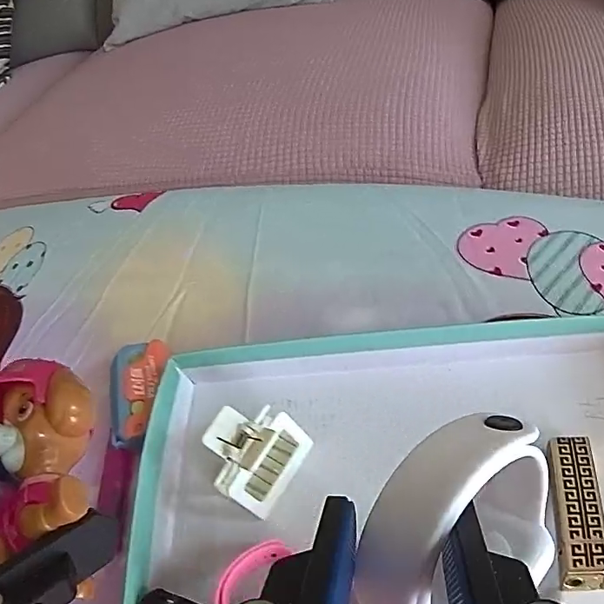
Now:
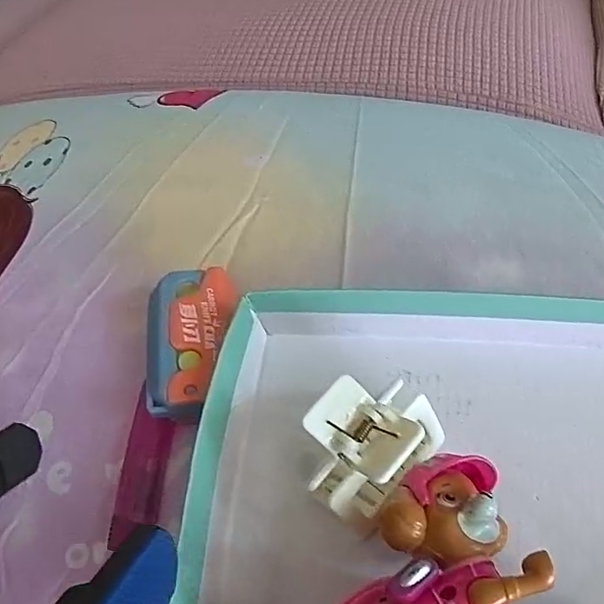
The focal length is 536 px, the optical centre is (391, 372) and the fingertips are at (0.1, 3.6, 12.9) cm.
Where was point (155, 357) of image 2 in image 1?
[116, 407]
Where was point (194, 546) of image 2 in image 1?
[143, 528]
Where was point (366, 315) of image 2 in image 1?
[259, 362]
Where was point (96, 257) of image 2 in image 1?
[73, 339]
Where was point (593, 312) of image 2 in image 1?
[430, 337]
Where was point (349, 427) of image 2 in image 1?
[233, 439]
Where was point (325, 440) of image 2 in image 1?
[218, 450]
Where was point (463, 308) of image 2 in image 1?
[329, 348]
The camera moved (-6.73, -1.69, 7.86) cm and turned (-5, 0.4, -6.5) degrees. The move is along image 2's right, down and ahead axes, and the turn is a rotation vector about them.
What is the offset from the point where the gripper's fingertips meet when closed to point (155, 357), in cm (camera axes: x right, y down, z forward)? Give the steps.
Match in image 1: (116, 407)
Lens distortion: too large to triangulate
Depth ≈ 21.0 cm
Right of the camera ≈ -10.0 cm
Down from the camera ≈ -0.6 cm
From the fingertips = (right, down, depth) - fingertips = (-10.0, -0.6, 21.0) - (0.1, 3.6, 12.9) = (-10.1, -4.2, 8.1) cm
Between the fingers? no
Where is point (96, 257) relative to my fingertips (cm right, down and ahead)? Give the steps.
Match in image 1: (73, 339)
Lens distortion: too large to triangulate
Depth ≈ 26.7 cm
Right of the camera ≈ -16.9 cm
Down from the camera ≈ -6.6 cm
From the fingertips = (right, down, depth) - fingertips = (-16.9, -6.6, 26.7) - (0.1, 3.6, 12.9) = (-17.0, -10.2, 13.8) cm
Between the fingers? no
